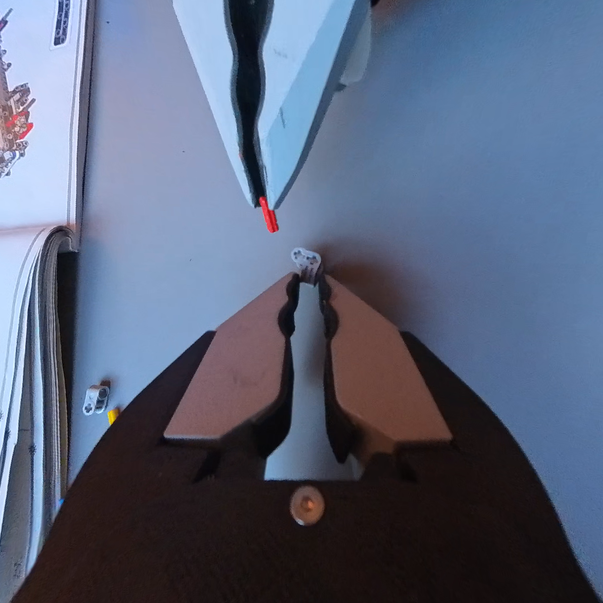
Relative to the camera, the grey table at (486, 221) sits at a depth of 14.2 cm.
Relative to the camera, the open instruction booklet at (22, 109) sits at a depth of 21.4 cm.
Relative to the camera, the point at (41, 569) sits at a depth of 4.7 cm.
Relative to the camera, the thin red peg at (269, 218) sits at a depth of 11.7 cm.
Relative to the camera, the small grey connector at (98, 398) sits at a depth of 16.3 cm.
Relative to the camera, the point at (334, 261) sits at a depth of 15.5 cm.
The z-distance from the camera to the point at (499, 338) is 13.2 cm.
